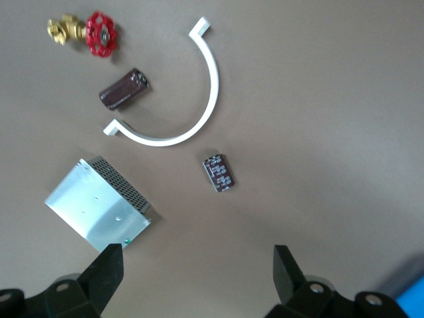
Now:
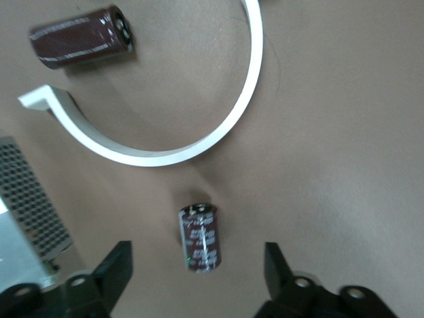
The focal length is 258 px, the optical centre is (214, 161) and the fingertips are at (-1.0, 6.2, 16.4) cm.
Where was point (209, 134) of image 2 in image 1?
[203, 114]
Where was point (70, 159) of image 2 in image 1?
[134, 157]
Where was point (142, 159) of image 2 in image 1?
[173, 140]
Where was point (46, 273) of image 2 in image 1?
[144, 218]
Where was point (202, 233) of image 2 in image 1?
[218, 167]
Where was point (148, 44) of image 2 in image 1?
[156, 79]
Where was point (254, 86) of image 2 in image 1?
[217, 82]
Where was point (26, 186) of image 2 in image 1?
[117, 178]
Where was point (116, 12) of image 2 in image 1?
[136, 70]
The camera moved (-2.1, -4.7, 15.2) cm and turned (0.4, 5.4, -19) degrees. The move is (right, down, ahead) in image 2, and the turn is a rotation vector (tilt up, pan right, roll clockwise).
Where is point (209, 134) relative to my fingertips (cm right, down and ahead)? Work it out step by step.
Same point in image 1: (203, 114)
Lens distortion: small
With the camera's turn undone = (203, 114) rotated by (-0.4, -5.4, 19) degrees = (195, 111)
Disparity in y = 111 − 134 = -23 px
Pixels from centre = 111 − 161 = -50 px
Depth = (focal length × move down − pixels from centre × move ahead) ÷ disparity = (258 × (-4.7) − (-50) × 15.2) ÷ (-23) = (-1212.6 − (-760)) ÷ (-23) = -452.6 ÷ (-23) = 19.7 cm
Right of the camera = (x − centre x) × depth ÷ focal length = (209 − 214) × 19.7 ÷ 258 = -0.4 cm
Down from the camera = (y − centre y) × depth ÷ focal length = (134 − 161) × 19.7 ÷ 258 = -2.1 cm
From the fingertips = (right, down, depth) − fingertips = (-0.4, -2.1, 19.7) − (-1.0, 6.2, 16.4) = (0.6, -8.3, 3.3) cm
Between the fingers? no
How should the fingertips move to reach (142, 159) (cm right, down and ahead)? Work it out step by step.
Same point in image 1: (173, 140)
Lens distortion: small
With the camera's turn undone = (173, 140) rotated by (-0.4, -5.4, 19) degrees = (157, 125)
Disparity in y = 125 − 159 = -34 px
Pixels from centre = 125 − 161 = -36 px
Depth = (focal length × move down − pixels from centre × move ahead) ÷ disparity = (258 × (-4.7) − (-36) × 15.2) ÷ (-34) = (-1212.6 − (-547.2)) ÷ (-34) = -665.4 ÷ (-34) = 19.6 cm
Right of the camera = (x − centre x) × depth ÷ focal length = (142 − 214) × 19.6 ÷ 258 = -5.5 cm
Down from the camera = (y − centre y) × depth ÷ focal length = (159 − 161) × 19.6 ÷ 258 = -0.2 cm
From the fingertips = (right, down, depth) − fingertips = (-5.5, -0.2, 19.6) − (-1.0, 6.2, 16.4) = (-4.5, -6.4, 3.2) cm
Between the fingers? no
